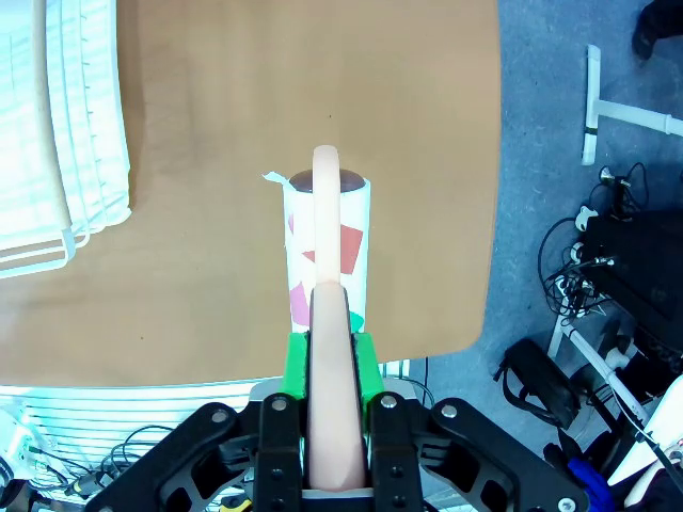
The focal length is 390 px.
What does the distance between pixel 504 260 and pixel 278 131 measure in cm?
145.2

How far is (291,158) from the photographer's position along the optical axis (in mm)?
391

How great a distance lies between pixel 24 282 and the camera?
0.40 meters

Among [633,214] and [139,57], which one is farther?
[633,214]

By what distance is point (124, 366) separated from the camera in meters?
0.47

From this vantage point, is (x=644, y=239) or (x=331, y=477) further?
(x=644, y=239)

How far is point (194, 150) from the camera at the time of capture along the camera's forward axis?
0.37 meters

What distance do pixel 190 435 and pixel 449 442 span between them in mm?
73

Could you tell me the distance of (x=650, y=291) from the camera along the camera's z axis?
3.661 ft

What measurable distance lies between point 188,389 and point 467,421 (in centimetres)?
60.8

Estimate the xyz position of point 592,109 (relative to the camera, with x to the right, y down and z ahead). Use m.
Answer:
(1.085, -0.665, 1.327)

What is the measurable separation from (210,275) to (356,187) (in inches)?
11.95

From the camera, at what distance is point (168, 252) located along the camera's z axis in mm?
415

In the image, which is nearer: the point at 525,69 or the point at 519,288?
the point at 525,69

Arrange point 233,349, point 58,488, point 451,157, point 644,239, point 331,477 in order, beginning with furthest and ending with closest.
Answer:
point 644,239 > point 58,488 > point 233,349 > point 451,157 > point 331,477

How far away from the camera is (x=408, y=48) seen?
35.5 centimetres

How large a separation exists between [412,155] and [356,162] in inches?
2.45

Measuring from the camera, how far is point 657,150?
1.47 metres

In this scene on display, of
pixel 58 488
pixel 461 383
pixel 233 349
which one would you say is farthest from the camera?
pixel 461 383

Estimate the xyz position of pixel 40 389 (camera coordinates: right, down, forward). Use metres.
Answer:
(-0.622, 0.262, 0.587)

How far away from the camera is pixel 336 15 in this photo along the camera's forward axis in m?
0.33

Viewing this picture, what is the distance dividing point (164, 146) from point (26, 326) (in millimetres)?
359

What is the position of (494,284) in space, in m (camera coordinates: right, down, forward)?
(0.686, 0.097, 1.641)
